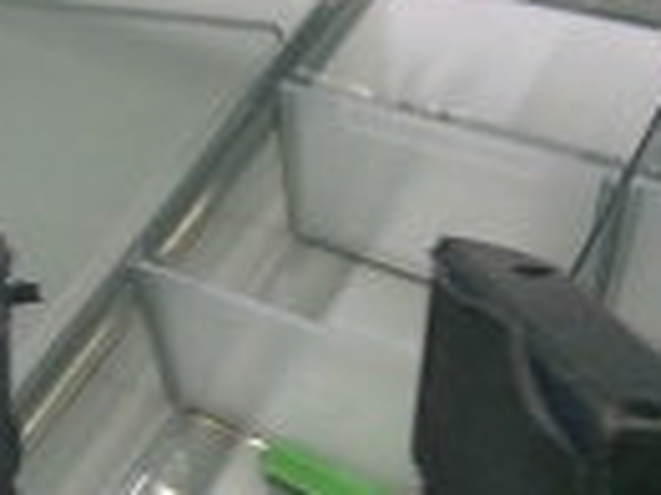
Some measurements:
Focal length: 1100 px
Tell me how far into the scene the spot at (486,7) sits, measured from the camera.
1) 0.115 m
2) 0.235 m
2
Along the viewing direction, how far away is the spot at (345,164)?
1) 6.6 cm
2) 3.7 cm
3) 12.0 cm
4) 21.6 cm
4
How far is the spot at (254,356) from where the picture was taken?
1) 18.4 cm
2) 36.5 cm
1
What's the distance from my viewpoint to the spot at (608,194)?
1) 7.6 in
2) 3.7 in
1
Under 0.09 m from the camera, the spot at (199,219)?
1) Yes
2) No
2
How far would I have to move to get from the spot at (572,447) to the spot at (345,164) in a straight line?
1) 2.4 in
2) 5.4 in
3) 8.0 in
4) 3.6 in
2
